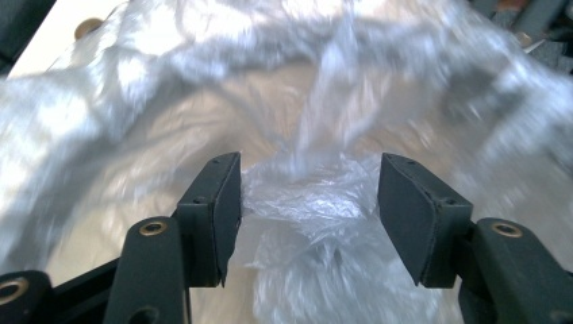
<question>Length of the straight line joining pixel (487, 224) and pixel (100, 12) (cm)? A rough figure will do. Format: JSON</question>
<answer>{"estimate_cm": 57}</answer>
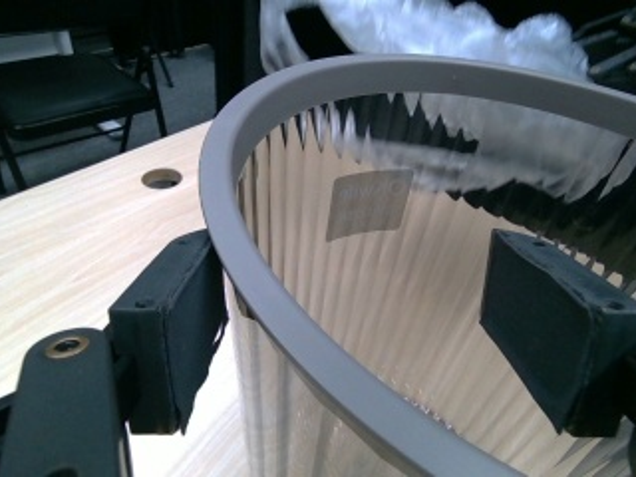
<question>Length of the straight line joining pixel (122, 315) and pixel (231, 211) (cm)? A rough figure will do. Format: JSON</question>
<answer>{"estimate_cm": 3}</answer>
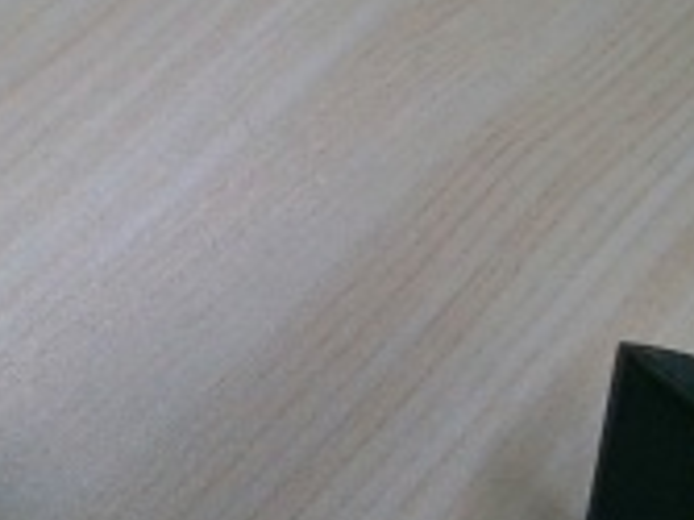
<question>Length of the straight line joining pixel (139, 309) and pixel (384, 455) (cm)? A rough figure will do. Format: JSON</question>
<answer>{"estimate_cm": 4}</answer>
